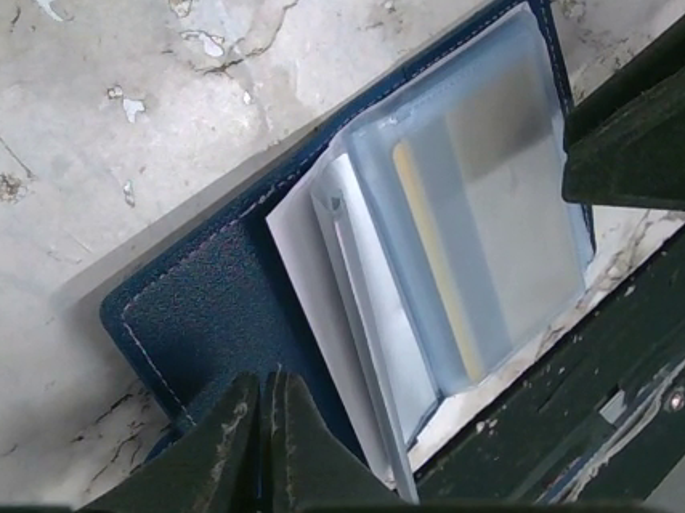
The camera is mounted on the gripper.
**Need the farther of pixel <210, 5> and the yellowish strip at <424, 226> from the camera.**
The yellowish strip at <424, 226> sits farther back.

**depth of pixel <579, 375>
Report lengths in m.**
0.284 meters, roughly.

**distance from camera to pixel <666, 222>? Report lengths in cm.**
29.5 centimeters, roughly.

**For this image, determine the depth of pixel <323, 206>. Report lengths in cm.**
That's 17.6 centimeters.

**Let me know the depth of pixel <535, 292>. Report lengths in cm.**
It's about 23.0 centimeters away.

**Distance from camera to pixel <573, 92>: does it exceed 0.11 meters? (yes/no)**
Yes

